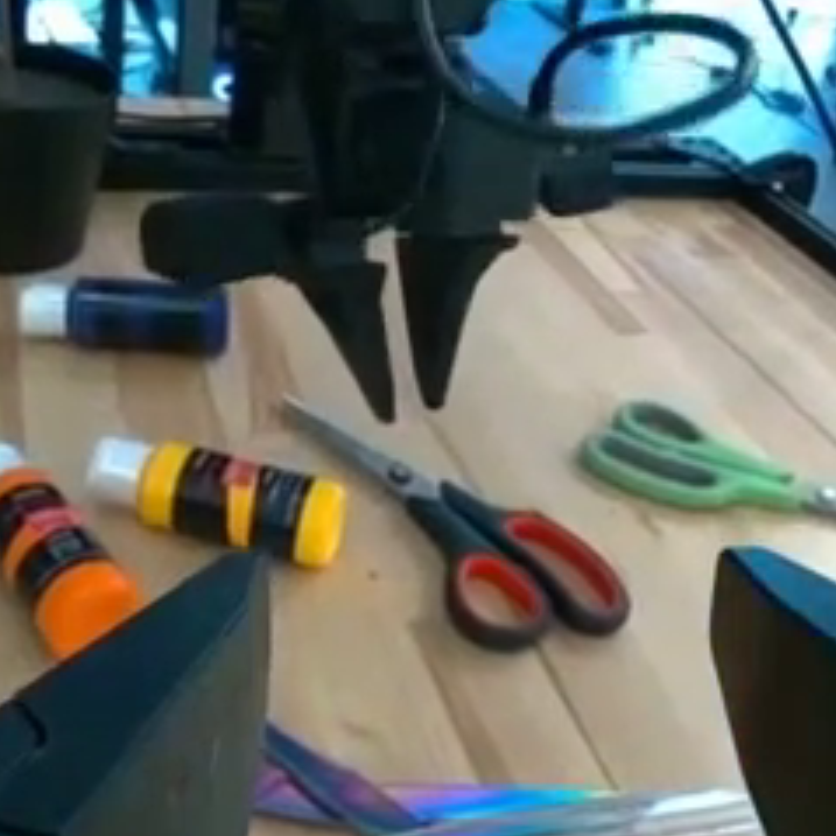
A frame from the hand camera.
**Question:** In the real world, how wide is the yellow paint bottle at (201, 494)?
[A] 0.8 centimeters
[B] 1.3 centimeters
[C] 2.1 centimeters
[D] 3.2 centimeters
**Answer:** D

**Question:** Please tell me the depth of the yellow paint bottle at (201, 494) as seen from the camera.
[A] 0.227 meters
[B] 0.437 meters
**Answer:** B

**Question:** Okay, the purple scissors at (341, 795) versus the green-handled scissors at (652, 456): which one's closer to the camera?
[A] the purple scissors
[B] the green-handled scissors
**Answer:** A

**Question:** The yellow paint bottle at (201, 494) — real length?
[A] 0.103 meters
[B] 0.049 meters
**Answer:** A

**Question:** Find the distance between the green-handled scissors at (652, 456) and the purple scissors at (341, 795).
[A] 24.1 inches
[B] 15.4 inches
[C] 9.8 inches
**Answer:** C

